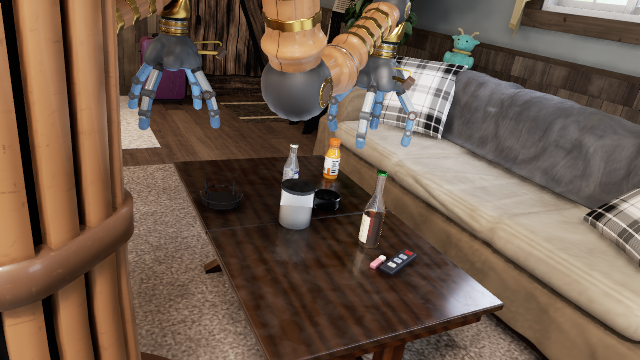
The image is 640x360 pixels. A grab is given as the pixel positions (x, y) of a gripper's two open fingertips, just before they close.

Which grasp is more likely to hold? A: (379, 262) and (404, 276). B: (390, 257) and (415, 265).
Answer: B

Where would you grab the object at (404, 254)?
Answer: [[387, 258], [409, 270]]

